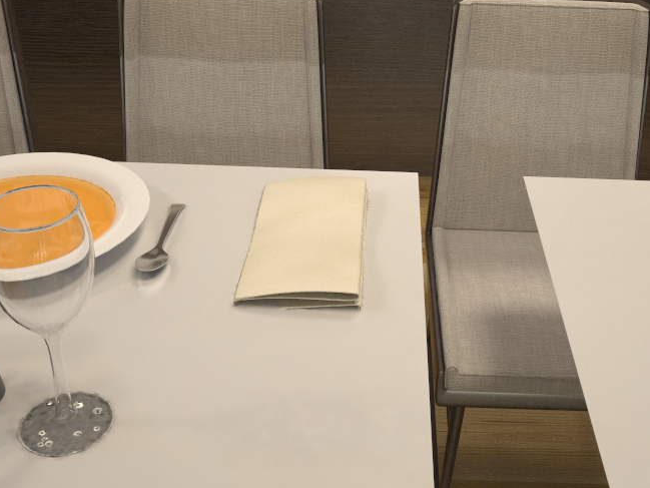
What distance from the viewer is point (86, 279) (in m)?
0.76

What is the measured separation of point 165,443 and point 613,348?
467 millimetres

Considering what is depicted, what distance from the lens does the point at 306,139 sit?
1.67 meters

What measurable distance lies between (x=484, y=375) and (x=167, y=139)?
749 mm

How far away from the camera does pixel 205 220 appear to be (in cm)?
117

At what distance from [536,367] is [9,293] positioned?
855 millimetres

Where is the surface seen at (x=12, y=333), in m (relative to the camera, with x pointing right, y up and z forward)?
(-0.33, -0.09, 0.97)

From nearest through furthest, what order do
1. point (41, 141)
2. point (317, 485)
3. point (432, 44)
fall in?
1. point (317, 485)
2. point (432, 44)
3. point (41, 141)

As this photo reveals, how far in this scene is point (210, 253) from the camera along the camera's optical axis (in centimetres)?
110

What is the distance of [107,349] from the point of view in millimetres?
947

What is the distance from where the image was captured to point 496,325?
4.73 feet

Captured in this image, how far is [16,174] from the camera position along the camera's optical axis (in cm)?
123

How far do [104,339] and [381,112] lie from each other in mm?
1938

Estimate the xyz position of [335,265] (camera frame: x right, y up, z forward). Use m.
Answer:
(0.01, -0.02, 1.03)

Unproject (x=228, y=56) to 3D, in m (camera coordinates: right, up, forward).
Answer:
(-0.17, 0.34, 1.60)

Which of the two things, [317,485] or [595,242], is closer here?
[317,485]

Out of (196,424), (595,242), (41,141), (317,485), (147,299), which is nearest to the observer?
(317,485)

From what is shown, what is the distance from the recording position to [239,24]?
1.58 m

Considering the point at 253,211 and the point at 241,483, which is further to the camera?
the point at 253,211

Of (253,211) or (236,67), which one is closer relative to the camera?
(253,211)

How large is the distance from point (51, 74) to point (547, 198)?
2.02 meters

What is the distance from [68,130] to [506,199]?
5.59 ft

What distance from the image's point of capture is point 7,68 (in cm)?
163
